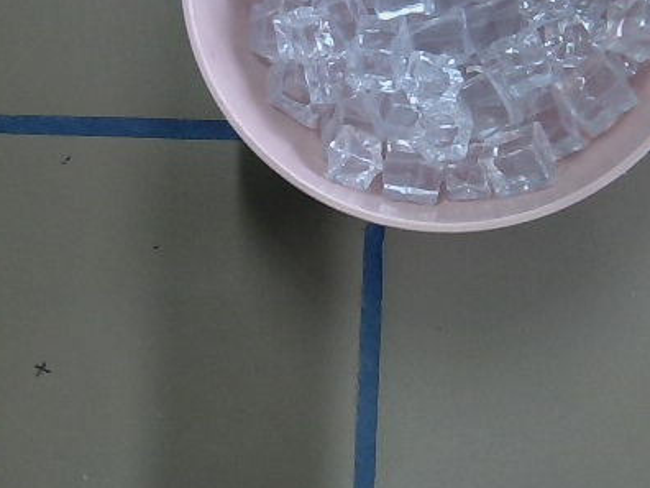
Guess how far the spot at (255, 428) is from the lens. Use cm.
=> I'd say 38.3 centimetres.
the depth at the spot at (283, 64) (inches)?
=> 12.8 inches or so.
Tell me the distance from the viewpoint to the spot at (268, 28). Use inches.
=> It's about 12.8 inches away.
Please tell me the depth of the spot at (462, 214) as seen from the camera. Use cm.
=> Maybe 29.3 centimetres.
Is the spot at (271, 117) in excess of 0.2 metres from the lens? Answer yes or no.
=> yes
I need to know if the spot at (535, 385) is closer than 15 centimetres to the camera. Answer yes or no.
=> no
